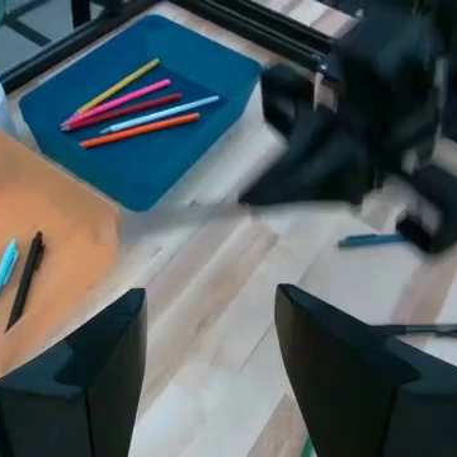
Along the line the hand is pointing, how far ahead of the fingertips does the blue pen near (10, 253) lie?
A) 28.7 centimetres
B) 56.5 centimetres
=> A
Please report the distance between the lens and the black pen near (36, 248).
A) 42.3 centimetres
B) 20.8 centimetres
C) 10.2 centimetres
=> A
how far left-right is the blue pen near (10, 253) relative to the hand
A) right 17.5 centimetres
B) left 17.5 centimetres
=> B
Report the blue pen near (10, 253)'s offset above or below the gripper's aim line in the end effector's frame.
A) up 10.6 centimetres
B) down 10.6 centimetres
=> B
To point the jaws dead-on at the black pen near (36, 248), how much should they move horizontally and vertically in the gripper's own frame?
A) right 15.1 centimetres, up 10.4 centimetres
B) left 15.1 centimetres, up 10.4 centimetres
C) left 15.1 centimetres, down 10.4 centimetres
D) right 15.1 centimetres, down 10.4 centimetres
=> C
